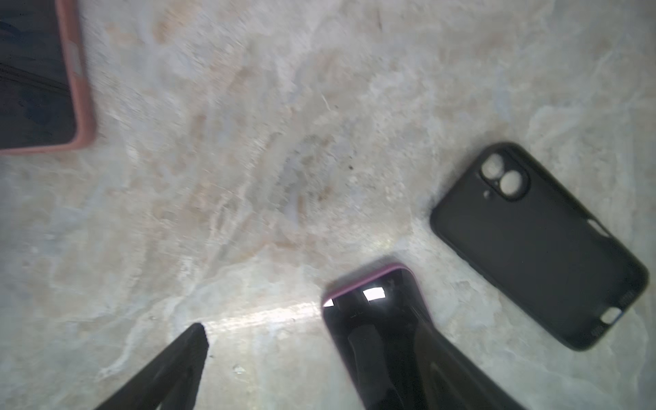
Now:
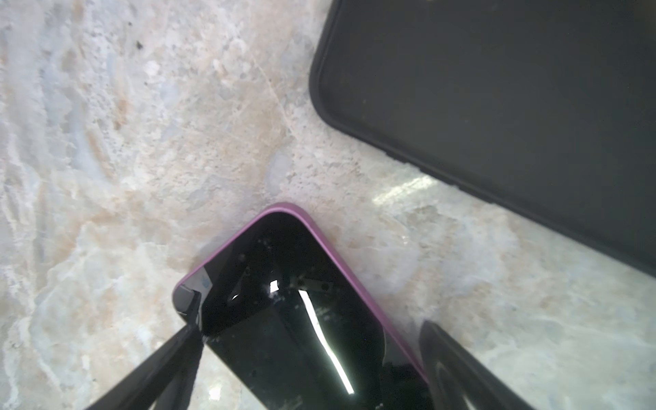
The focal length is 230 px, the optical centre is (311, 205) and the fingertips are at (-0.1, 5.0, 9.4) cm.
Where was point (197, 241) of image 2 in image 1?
[340, 271]
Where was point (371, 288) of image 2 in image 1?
[432, 320]
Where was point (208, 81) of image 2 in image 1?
[380, 194]
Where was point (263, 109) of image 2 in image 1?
[403, 215]
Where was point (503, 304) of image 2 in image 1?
[491, 339]
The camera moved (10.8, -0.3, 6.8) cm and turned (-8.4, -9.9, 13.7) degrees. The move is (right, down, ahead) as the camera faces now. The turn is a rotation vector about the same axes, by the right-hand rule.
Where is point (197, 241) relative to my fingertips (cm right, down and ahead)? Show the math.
Match in image 1: (340, 271)
Lens distortion: small
With the camera's turn undone = (340, 271) rotated by (8.4, 9.9, -13.7) degrees = (391, 224)
Disparity in x = 391 − 197 = 194 px
Pixels from centre = 391 − 311 = 80 px
Depth = (focal length × move right − pixels from centre × move ahead) / disparity = (230 × 10.8 − 80 × 6.8) / 194 = (2484 − 544) / 194 = 1940 / 194 = 10.0 cm
Right of the camera = (x − centre x) × depth / focal length = (197 − 311) × 10.0 / 230 = -5.0 cm
Down from the camera = (y − centre y) × depth / focal length = (241 − 205) × 10.0 / 230 = 1.6 cm
From the fingertips = (right, down, depth) − fingertips = (-5.0, 1.6, 10.0) − (-0.1, 5.0, 9.4) = (-4.9, -3.4, 0.6) cm
Is that point where the fingertips would close? no
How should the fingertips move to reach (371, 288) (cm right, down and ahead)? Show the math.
Match in image 1: (432, 320)
Lens distortion: small
With the camera's turn undone = (432, 320) rotated by (8.4, 9.9, -13.7) degrees = (502, 254)
Disparity in x = 502 − 371 = 131 px
Pixels from centre = 502 − 311 = 191 px
Depth = (focal length × move right − pixels from centre × move ahead) / disparity = (230 × 10.8 − 191 × 6.8) / 131 = (2484 − 1298.8) / 131 = 1185.2 / 131 = 9.0 cm
Right of the camera ≈ 2.4 cm
Down from the camera ≈ 3.1 cm
From the fingertips = (right, down, depth) − fingertips = (2.4, 3.1, 9.0) − (-0.1, 5.0, 9.4) = (2.5, -1.9, -0.4) cm
Is that point where the fingertips would close? no
